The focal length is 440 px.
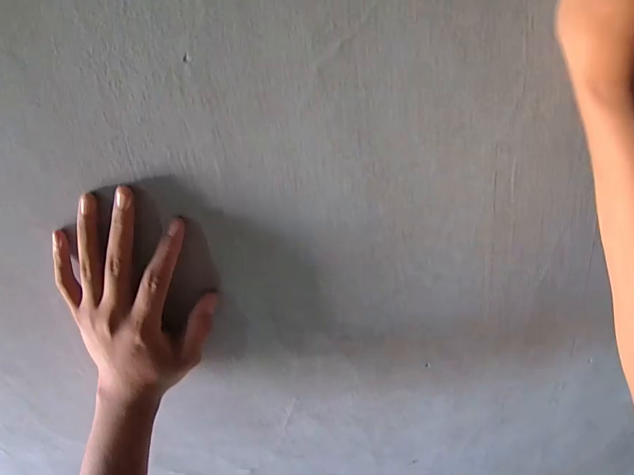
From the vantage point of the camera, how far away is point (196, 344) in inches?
13.50

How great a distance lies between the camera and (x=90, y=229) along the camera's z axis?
11.15 inches

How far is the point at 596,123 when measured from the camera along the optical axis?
21.8 centimetres

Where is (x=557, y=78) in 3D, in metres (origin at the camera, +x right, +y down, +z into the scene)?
(0.167, -0.114, 0.267)

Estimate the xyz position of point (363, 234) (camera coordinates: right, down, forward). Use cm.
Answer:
(3.4, -0.2, 32.3)

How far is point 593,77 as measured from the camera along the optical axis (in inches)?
8.16

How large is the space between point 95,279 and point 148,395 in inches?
4.11

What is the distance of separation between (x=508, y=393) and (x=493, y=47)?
1.367 ft

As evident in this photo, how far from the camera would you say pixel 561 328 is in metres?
0.430

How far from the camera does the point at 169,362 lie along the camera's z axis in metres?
0.333

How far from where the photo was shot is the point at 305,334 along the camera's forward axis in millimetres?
375

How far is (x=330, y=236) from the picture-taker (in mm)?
321

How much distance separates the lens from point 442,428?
0.506 metres

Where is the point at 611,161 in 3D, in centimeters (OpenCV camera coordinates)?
(17.5, -4.4, 22.1)
